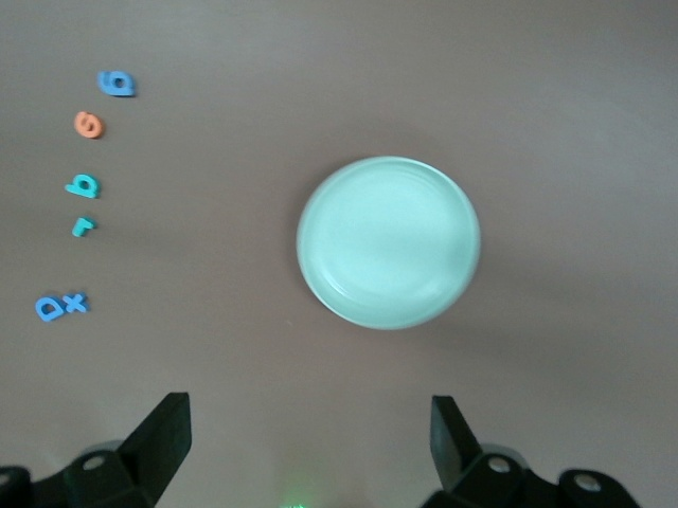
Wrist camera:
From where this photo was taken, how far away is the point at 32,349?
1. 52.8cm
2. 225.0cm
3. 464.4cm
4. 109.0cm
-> 1. 52.8cm
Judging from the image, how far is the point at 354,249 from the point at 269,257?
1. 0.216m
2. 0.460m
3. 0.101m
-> 3. 0.101m
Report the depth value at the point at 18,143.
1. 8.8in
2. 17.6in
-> 2. 17.6in
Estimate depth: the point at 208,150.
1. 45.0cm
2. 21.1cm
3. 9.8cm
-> 1. 45.0cm
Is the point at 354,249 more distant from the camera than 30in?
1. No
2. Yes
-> 1. No
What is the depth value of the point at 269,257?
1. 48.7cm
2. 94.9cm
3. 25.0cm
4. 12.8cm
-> 1. 48.7cm
